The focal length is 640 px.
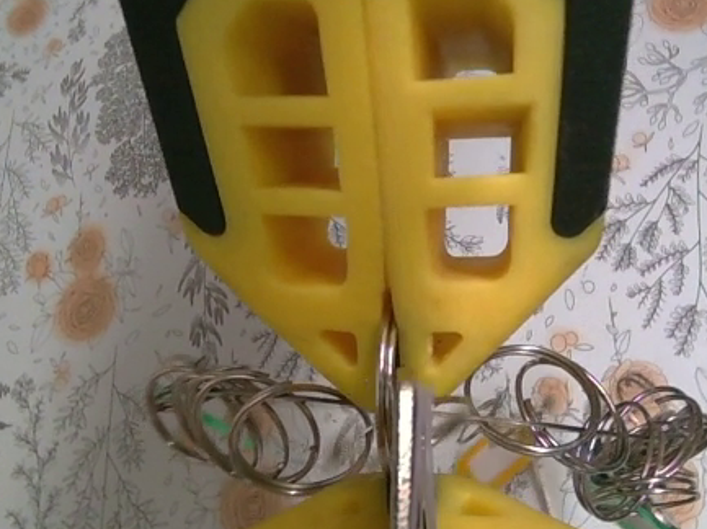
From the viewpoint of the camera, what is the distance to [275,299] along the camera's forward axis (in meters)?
0.082

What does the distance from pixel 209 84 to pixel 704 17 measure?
0.358m

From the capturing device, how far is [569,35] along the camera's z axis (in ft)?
0.199

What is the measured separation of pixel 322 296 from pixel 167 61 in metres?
0.032

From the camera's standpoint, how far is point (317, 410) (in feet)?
1.102

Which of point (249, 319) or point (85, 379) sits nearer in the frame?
point (249, 319)

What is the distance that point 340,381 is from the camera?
87 mm

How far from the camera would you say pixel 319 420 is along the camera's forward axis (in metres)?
0.334

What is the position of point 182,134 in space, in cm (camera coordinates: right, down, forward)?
(-1.9, -1.5, 7.4)

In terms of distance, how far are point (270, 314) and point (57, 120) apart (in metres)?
0.465

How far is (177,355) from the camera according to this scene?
1.236ft

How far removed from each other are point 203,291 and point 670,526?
0.275 m

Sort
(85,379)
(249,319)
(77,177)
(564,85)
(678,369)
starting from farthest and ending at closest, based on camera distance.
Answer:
(77,177), (85,379), (249,319), (678,369), (564,85)

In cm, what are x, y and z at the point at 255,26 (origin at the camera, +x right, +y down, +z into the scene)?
(-1.0, -2.6, 7.0)

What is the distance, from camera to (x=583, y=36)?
0.198 ft

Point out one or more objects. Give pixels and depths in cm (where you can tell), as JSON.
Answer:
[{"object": "desk", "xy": [17, 211], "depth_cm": 46.5}, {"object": "flat silvery key", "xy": [405, 513]}, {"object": "keyring", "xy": [386, 358]}]

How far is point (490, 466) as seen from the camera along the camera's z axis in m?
0.294
